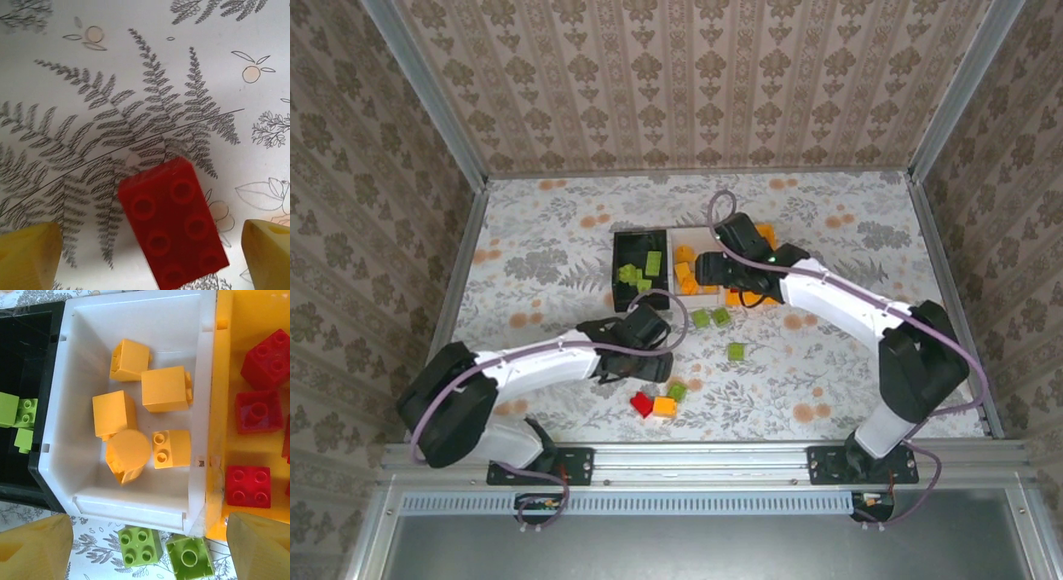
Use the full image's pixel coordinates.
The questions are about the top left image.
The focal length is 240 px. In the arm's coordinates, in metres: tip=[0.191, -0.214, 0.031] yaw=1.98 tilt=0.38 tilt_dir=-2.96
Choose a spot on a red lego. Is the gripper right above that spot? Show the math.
Red lego: pixel (172, 226)
Where the gripper would land: (151, 231)
Gap right in the image ≈ 0.008 m
Gap up in the image ≈ 0.002 m
Image right, in the arm's axes = (cos(yaw), sin(yaw)) = (cos(1.98), sin(1.98)) = (-0.398, 0.917)
Image up, in the arm's axes = (-sin(yaw), cos(yaw)) = (-0.917, -0.398)
Move = gap right × image right + gap up × image up = 0.008 × (-0.398, 0.917) + 0.002 × (-0.917, -0.398) = (-0.005, 0.007) m
Goal = tip + move = (0.191, -0.214) + (-0.005, 0.007) = (0.186, -0.207) m
Distance to move = √((-0.005)² + 0.007²) = 0.009 m
Lined up (within 0.02 m)? 0.009 < 0.02, so yes
